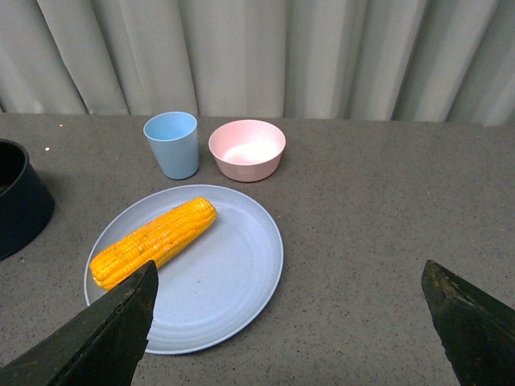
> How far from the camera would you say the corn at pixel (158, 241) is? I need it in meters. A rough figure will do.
0.36
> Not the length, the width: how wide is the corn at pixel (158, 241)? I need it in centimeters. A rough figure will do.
5
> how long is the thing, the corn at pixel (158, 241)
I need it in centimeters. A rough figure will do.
15
